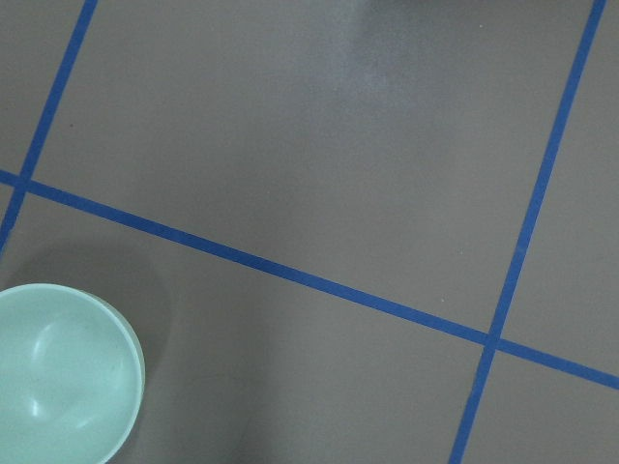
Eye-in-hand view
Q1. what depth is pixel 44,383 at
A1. 13.6in

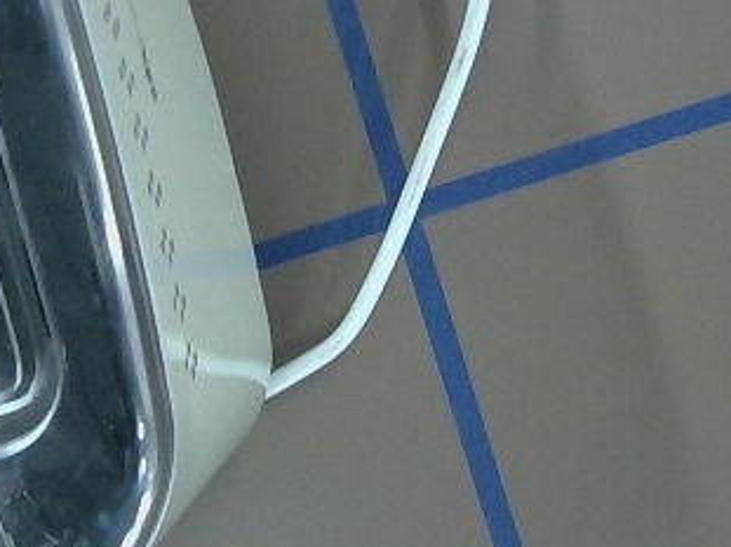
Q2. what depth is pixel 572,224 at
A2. 15.5in

